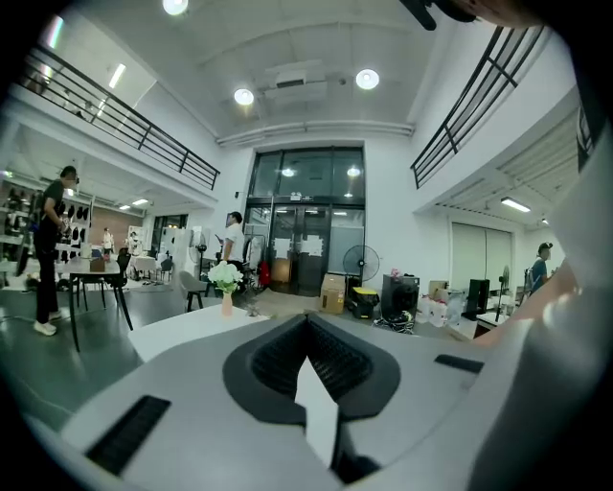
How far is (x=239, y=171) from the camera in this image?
4640 mm

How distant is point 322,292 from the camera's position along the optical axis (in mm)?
3098

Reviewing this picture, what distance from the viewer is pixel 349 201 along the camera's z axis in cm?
408.8

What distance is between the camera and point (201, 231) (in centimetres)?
424.1

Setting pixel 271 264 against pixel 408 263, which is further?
pixel 271 264

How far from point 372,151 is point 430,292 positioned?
445.2cm

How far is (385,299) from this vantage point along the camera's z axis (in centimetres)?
288.1

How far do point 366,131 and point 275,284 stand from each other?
568.6 cm

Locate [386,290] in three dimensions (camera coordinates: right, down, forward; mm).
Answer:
(1791, 1045, 2906)

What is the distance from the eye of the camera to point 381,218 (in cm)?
362.4

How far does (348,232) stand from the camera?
4.061 meters

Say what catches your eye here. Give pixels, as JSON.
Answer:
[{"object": "person", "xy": [50, 250]}]

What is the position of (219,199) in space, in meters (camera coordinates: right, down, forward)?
(-3.079, -1.549, 4.661)

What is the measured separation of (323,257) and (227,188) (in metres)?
4.090

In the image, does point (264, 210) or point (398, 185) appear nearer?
point (398, 185)

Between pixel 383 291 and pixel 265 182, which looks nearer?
pixel 383 291

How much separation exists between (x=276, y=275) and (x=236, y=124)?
244.10 inches

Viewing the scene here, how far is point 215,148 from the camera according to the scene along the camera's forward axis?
4466 mm
